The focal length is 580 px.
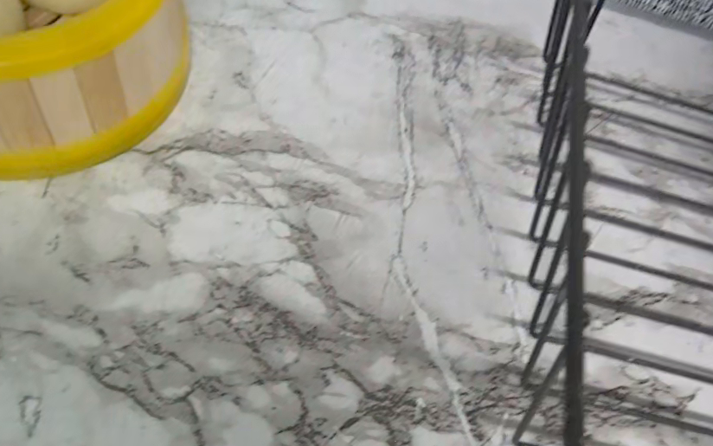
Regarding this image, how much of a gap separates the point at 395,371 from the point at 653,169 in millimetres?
210

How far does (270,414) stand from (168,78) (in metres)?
0.16

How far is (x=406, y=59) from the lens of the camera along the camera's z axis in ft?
1.22

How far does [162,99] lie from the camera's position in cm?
30.4

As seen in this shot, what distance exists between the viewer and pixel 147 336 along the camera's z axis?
0.25 metres

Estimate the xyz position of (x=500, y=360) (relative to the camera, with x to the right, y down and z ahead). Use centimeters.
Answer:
(6.9, 6.2, 26.7)

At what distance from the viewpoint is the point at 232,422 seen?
0.757ft

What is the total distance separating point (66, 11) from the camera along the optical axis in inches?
11.53

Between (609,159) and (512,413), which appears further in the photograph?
(609,159)

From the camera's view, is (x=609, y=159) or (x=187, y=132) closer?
(x=187, y=132)

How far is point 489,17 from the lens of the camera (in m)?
0.41

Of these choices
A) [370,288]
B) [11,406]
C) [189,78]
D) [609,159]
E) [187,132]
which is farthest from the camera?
[609,159]

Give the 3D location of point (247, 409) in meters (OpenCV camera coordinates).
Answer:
(-0.045, 0.074, 0.235)

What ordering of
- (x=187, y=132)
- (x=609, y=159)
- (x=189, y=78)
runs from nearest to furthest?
1. (x=187, y=132)
2. (x=189, y=78)
3. (x=609, y=159)

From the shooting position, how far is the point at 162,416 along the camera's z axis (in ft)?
0.75

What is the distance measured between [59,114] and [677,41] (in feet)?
1.29

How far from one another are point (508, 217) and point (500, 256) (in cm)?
2.5

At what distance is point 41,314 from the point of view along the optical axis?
0.24 m

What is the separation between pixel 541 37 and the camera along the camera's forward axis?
15.95 inches

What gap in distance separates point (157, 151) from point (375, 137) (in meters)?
0.11

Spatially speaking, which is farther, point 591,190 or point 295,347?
point 591,190

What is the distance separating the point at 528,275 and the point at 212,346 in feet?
0.52

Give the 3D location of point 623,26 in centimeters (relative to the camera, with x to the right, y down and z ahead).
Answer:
(18.6, -12.2, 42.7)
